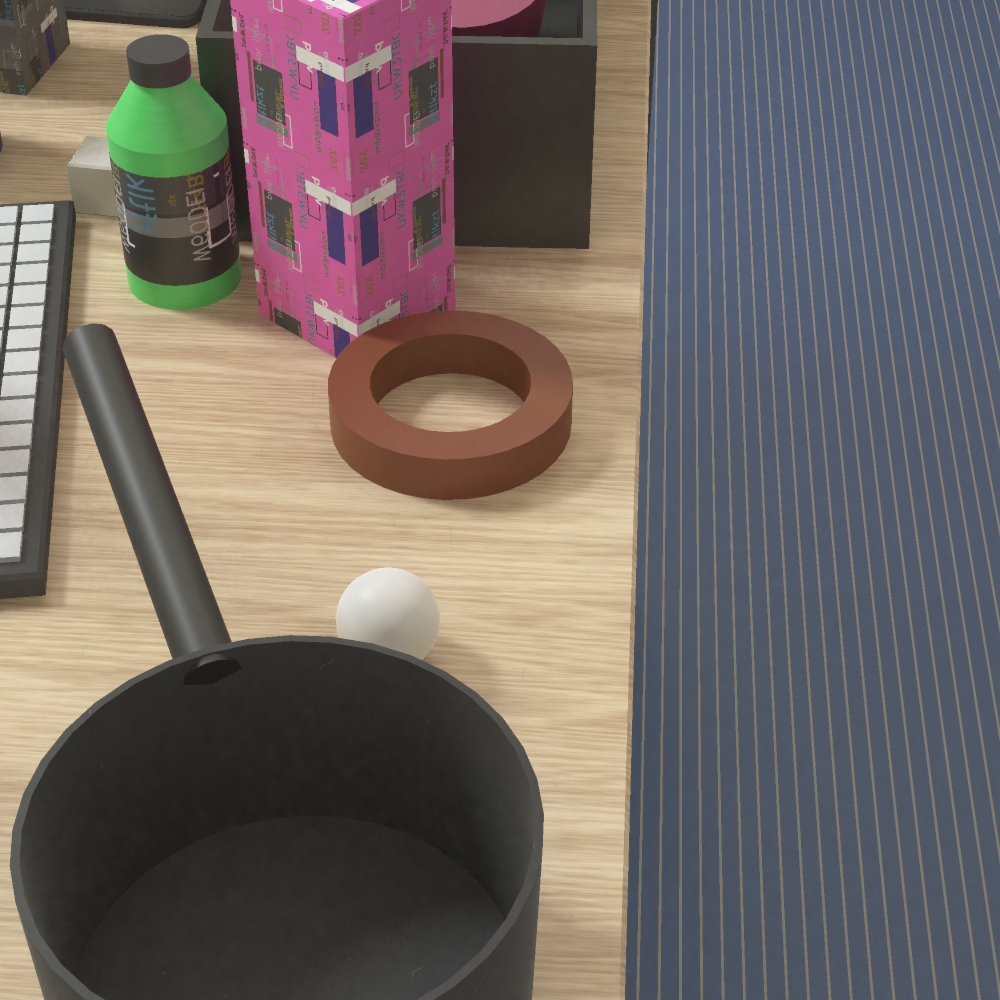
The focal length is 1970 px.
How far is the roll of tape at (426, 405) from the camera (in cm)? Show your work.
Real span ≈ 11.2 cm
Endpoints: (329, 405), (571, 405)
Span in the image = 571 - 329 = 242 px
Depth = focal length * real span / span in the image = 1970 * 11.2 / 242 = 91.2 cm
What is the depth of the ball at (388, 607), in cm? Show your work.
Real span ≈ 4.0 cm
Endpoints: (342, 595), (439, 622)
Span in the image = sqrt((439 - 342)^2 + (622 - 595)^2) = 101 px
Depth = focal length * real span / span in the image = 1970 * 4.0 / 101 = 78.0 cm
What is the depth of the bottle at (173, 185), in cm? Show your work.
Real span ≈ 13.8 cm
Endpoints: (155, 35), (189, 308)
Span in the image = sqrt((189 - 155)^2 + (308 - 35)^2) = 275 px
Depth = focal length * real span / span in the image = 1970 * 13.8 / 275 = 98.9 cm
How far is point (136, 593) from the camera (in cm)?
84.9
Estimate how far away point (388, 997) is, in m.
0.69
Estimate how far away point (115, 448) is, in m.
0.75
